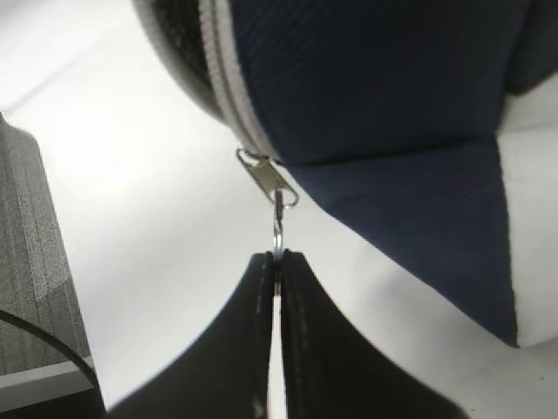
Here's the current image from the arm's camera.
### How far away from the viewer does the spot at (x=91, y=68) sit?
About 12.7 in from the camera.

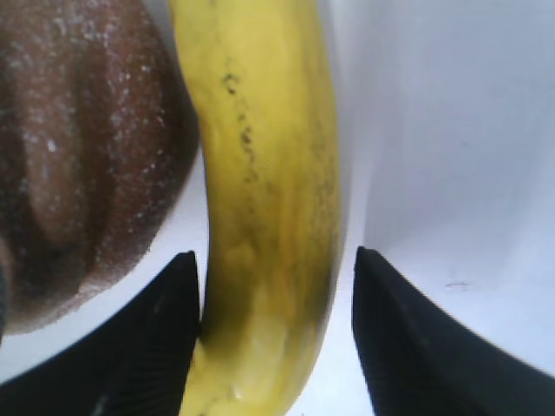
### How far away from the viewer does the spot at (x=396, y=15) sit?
About 4.8 in from the camera.

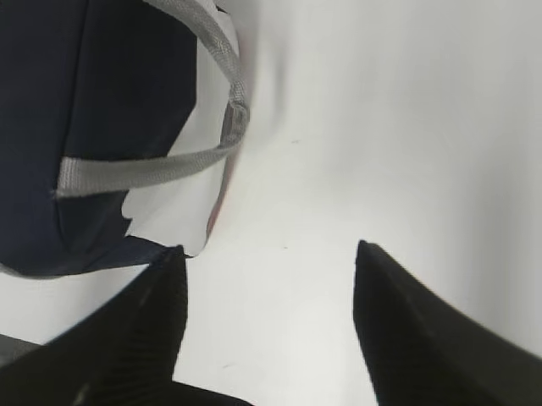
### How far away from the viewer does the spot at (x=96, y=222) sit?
About 8.9 in from the camera.

